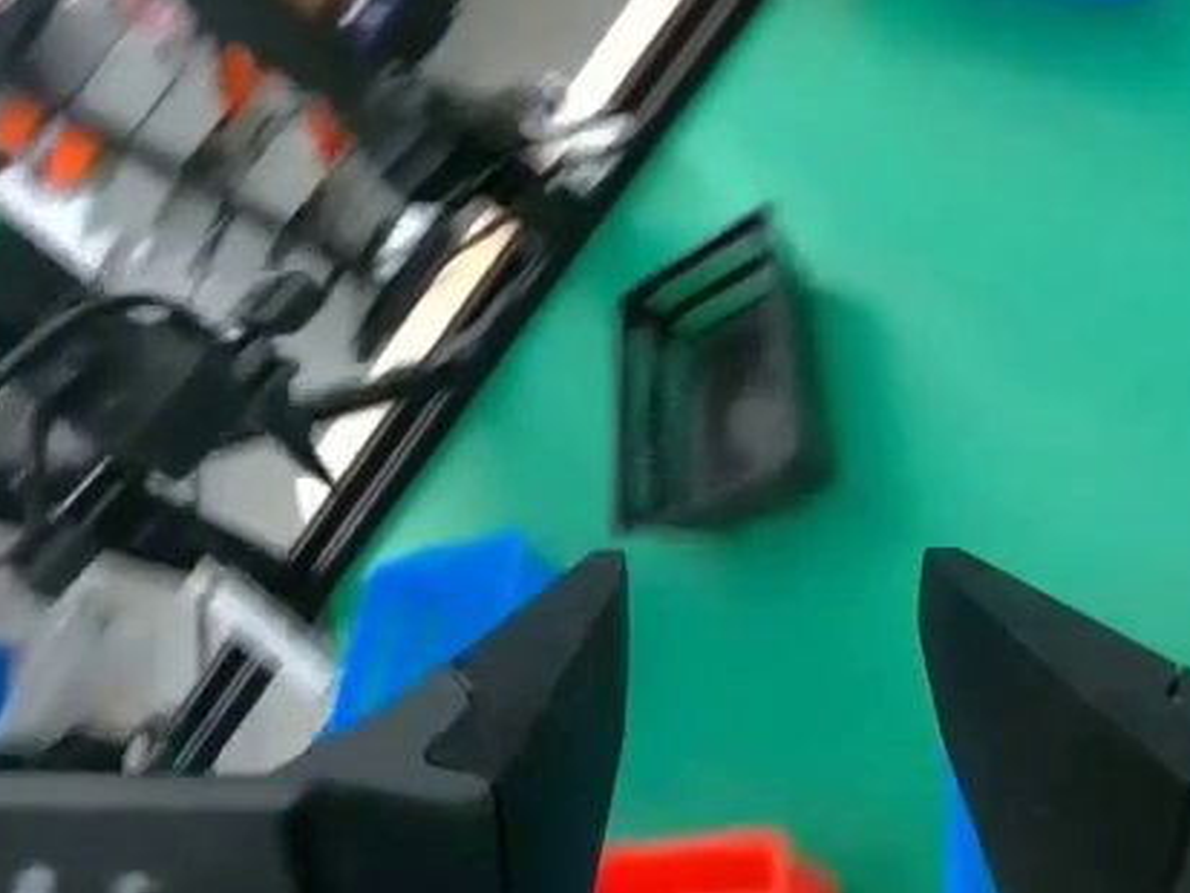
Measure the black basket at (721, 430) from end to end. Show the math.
True size: about 15.4 cm
Endpoints: (715, 238), (724, 526)
Apparent size = sqrt((724 - 715)^2 + (526 - 238)^2) = 288 px
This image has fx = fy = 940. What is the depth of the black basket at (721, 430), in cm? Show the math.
Distance from the camera = focal length * true size / apparent size = 940 * 15.4 / 288 = 50.3 cm
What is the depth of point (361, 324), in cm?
286.1
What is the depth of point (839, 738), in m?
0.392
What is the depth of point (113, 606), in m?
3.658
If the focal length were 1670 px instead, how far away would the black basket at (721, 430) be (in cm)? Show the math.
Distance from the camera = focal length * true size / apparent size = 1670 * 15.4 / 288 = 89.3 cm
